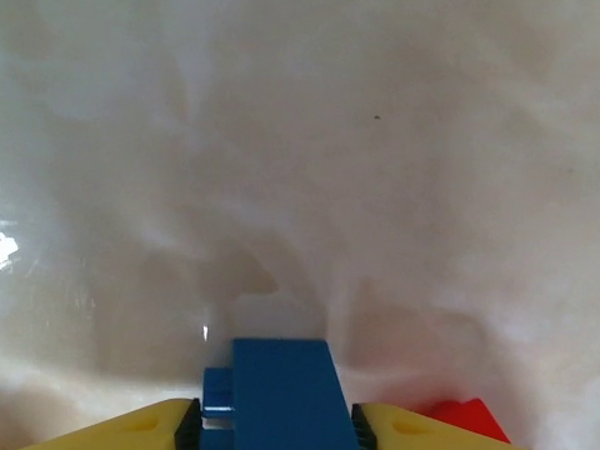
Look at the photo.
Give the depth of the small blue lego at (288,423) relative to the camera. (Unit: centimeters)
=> Roughly 8 cm
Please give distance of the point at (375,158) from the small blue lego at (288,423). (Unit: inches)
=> Roughly 2 in
